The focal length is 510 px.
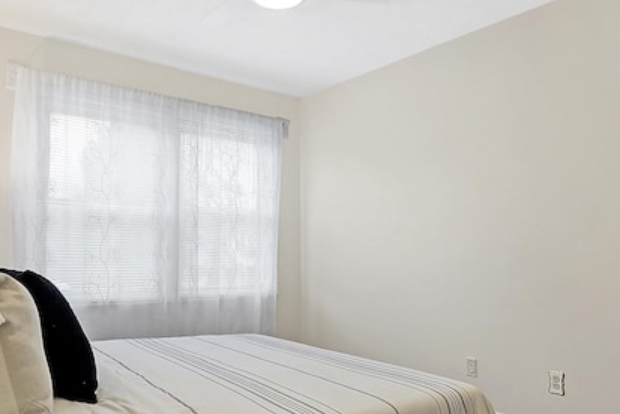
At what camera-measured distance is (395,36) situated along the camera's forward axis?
3.45 meters

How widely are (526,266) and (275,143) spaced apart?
7.39ft

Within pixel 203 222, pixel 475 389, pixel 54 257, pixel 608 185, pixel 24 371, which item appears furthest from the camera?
pixel 203 222

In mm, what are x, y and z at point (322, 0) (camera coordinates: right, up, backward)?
(64, 1162, -2949)

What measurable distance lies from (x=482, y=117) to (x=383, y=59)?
36.2 inches

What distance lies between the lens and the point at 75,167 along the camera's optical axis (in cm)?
336

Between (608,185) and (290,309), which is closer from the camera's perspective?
(608,185)

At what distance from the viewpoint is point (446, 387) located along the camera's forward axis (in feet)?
5.77

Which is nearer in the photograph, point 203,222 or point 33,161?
point 33,161

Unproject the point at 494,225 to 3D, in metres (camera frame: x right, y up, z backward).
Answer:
(1.14, -0.12, -3.21)

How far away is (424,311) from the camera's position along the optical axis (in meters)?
3.55

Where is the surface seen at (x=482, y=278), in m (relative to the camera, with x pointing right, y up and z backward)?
(1.08, -0.45, -3.24)

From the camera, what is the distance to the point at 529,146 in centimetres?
308

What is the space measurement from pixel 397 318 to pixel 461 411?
204 cm

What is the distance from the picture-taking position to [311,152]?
4.57 metres

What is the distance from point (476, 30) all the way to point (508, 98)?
0.51 meters

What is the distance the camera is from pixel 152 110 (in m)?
3.70

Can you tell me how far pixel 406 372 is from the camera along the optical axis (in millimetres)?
1977

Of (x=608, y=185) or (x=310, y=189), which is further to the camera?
(x=310, y=189)

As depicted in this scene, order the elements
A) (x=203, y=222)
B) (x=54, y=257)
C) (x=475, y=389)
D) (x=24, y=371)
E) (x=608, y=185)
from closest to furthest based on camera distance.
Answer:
(x=24, y=371), (x=475, y=389), (x=608, y=185), (x=54, y=257), (x=203, y=222)

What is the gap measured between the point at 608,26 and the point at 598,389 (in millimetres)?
1905

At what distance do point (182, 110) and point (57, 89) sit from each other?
0.87 m

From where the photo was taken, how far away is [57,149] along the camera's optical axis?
3.30 m
